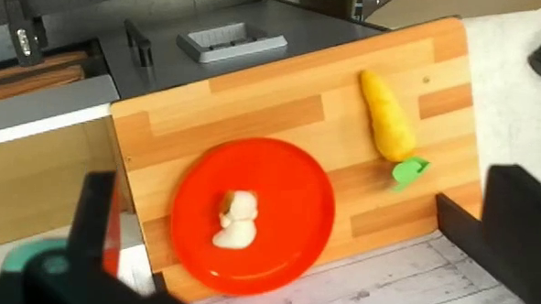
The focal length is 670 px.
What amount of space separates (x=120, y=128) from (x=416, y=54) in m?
0.326

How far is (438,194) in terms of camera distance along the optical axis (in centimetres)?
79.4

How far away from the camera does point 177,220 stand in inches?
28.57

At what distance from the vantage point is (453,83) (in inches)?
30.00

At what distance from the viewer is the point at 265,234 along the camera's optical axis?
29.73 inches

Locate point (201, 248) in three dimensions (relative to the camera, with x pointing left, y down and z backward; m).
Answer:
(0.077, 0.107, -0.745)

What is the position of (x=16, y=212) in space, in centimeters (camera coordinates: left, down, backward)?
(30.5, 7.4, -78.0)

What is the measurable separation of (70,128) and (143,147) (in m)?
0.114

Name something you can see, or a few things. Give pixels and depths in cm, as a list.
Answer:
- round red-orange plate [290, 183]: 74.8 cm
- teddy bear [236, 218]: 72.9 cm
- yellow carrot [387, 116]: 72.3 cm

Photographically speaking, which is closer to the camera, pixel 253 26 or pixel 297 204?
pixel 297 204

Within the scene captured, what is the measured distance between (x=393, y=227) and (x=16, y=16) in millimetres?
495

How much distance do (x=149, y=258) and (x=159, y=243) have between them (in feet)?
0.072

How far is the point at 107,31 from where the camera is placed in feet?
3.904

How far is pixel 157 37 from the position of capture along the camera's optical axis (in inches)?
41.23

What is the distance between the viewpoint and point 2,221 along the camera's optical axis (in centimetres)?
77.7

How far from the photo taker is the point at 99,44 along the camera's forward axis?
1.132 metres

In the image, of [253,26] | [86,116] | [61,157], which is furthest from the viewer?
[253,26]

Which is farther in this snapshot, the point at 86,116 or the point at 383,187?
the point at 383,187
